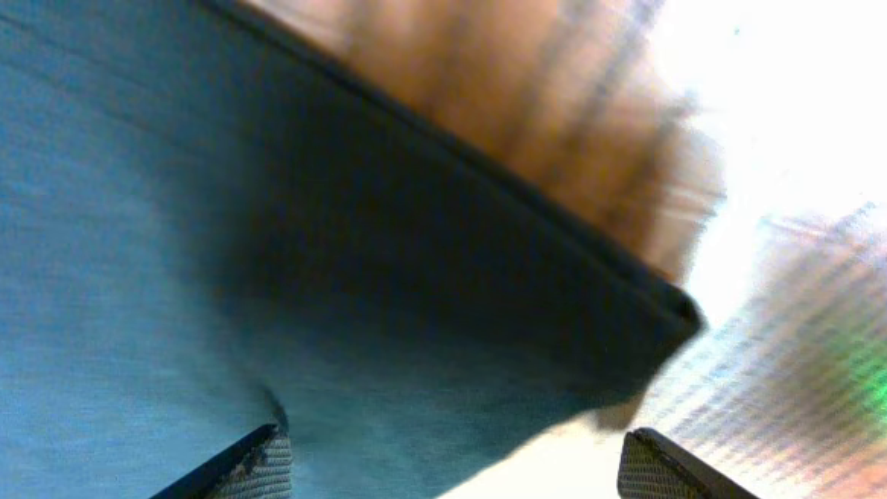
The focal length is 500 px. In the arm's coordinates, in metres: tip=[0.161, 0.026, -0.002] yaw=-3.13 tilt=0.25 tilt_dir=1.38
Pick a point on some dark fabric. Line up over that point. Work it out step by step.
Dark fabric: at (248, 244)
Spot straight below the gripper: (456, 417)
Gap right in the picture ≈ -0.034 m
Gap up in the picture ≈ 0.040 m
Picture right, in the arm's axes = (cos(yaw), sin(yaw)) = (cos(-3.13), sin(-3.13)) = (-1.000, -0.012)
Picture up, in the arm's axes = (-sin(yaw), cos(yaw)) = (0.012, -1.000)
Move = gap right × picture right + gap up × picture up = -0.034 × (-1.000, -0.012) + 0.040 × (0.012, -1.000) = (0.034, -0.040) m
Target = tip + move = (0.161, 0.026) + (0.034, -0.040) = (0.195, -0.014) m
Distance to move = √(0.034² + (-0.040)²) = 0.052 m
Lined up before the move (within 0.02 m)? 0.052 ≥ 0.02, so no
